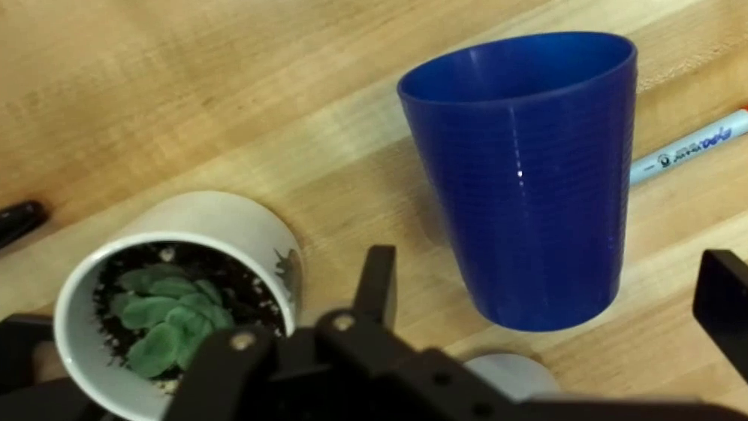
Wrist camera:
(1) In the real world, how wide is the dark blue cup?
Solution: 6.8 cm.
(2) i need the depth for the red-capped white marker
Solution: 24.5 cm.
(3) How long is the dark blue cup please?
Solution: 11.2 cm.
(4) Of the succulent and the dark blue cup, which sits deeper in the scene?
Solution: The succulent.
